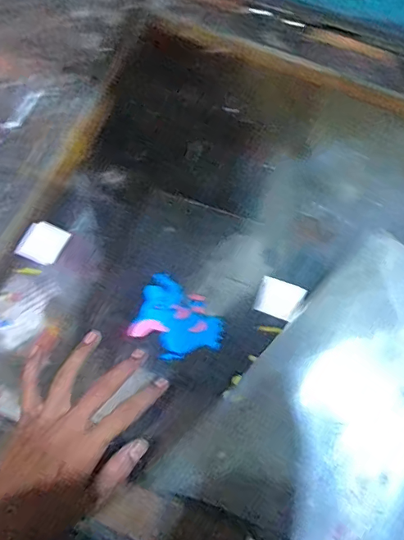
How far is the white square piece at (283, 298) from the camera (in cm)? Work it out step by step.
Edge pixels: (258, 290), (299, 307)
True size: about 4.7 cm
Size in pixels = sqrt((299 - 258)^2 + (307 - 290)^2) = 44 px
Focal length: about 480 px
Depth = focal length * true size / size in pixels = 480 * 4.7 / 44 = 51.3 cm
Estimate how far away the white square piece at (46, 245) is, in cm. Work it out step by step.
Edge pixels: (24, 234), (61, 252)
True size: about 4.4 cm
Size in pixels = sqrt((61 - 24)^2 + (252 - 234)^2) = 41 px
Depth = focal length * true size / size in pixels = 480 * 4.4 / 41 = 51.5 cm
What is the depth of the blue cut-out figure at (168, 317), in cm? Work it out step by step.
Edge pixels: (142, 290), (220, 346)
True size: about 9.9 cm
Size in pixels = sqrt((220 - 142)^2 + (346 - 290)^2) = 96 px
Depth = focal length * true size / size in pixels = 480 * 9.9 / 96 = 49.5 cm
